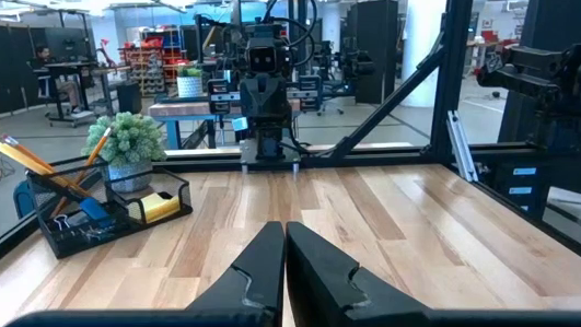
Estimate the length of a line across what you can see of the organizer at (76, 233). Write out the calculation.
Actual size ≈ 12.6 cm
Edge pixels: (98, 159), (124, 236)
Size in pixels = √((124 - 98)² + (236 - 159)²) = 81 px
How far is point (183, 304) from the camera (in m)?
0.376
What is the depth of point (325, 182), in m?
0.694
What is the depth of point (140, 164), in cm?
64.8
